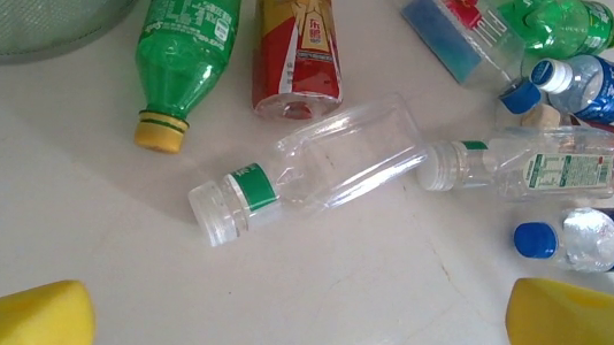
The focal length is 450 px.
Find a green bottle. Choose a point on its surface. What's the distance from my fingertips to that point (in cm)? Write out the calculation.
Where the fingertips would meet: at (299, 303), depth ≈ 9.4 cm
Green bottle: at (187, 22), depth ≈ 27.9 cm
Forward = object depth − fingertip depth = 27.9 − 9.4 = 18.5 cm
Right of the fingertips ≈ -6.6 cm
Down from the fingertips ≈ -10.4 cm
Straight-line distance = √(forward² + right² + down²) = √(18.5² + (-6.6)² + (-10.4)²) = 22.2 cm
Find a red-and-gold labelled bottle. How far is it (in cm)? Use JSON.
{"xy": [294, 44], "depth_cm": 30.7}
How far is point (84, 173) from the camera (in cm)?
29.1
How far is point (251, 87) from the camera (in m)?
0.35
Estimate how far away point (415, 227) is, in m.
0.37
